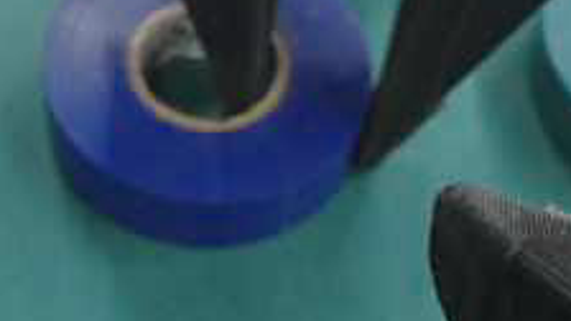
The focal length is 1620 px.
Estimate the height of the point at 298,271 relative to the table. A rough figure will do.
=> Its height is 0 inches.
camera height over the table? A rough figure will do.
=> It's 12 inches up.
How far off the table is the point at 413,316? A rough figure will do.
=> It's 0 inches up.
